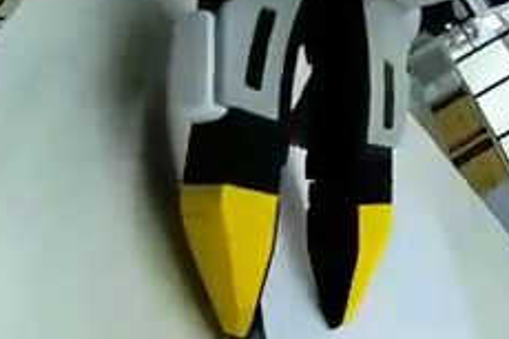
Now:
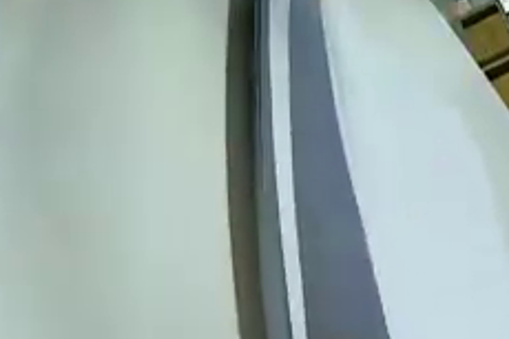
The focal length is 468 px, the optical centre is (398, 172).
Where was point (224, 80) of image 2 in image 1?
hidden
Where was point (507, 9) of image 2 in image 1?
[475, 92]
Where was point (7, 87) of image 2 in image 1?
[30, 180]
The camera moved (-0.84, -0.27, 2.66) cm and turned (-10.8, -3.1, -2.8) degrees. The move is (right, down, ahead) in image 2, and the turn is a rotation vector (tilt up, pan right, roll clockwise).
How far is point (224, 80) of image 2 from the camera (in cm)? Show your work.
In image 1: hidden, so can't triangulate
Depth ≈ 14.9 cm
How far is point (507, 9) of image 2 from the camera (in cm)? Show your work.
In image 1: (475, 92)
Lens distortion: too large to triangulate
Depth ≈ 581.3 cm
